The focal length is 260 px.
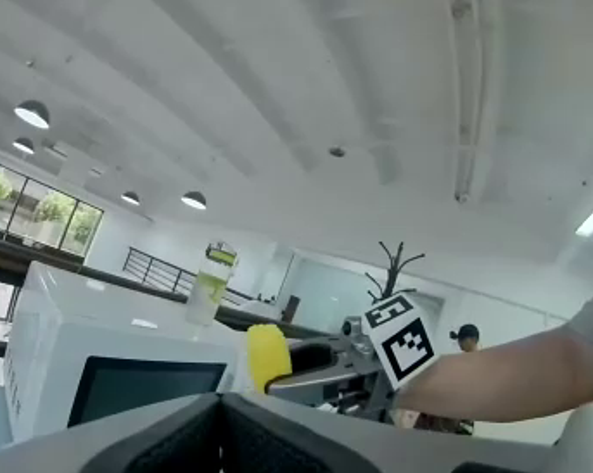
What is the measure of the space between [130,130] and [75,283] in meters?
5.335

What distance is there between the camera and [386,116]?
338.9cm

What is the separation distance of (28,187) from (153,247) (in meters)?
3.592

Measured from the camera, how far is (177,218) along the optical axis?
6060mm

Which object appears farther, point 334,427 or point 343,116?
point 343,116

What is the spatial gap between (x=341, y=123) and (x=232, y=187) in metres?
3.121

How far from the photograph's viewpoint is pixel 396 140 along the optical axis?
371.2 cm

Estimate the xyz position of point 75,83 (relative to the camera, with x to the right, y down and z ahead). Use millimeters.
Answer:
(-3405, -2741, 3023)

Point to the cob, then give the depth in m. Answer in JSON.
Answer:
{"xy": [265, 354], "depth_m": 0.264}

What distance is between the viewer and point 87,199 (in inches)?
201.35

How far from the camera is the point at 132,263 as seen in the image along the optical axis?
5146 millimetres

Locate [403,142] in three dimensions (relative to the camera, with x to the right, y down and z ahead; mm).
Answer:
(1527, -1307, 3694)

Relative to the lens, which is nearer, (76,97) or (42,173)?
(76,97)

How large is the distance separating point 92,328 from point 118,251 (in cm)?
641.8

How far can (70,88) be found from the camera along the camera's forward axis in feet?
10.111

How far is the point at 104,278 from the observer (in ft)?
1.617

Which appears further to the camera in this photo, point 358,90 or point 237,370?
point 358,90

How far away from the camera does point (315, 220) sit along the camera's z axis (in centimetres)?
528.7
